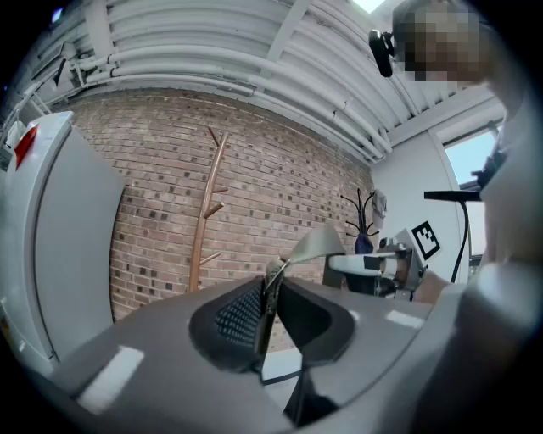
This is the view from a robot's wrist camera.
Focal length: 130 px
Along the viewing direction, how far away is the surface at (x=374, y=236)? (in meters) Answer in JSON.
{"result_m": 1.325}
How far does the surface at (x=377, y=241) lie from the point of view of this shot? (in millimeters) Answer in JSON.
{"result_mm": 1342}
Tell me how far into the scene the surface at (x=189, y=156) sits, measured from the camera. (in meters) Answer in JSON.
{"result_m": 0.747}
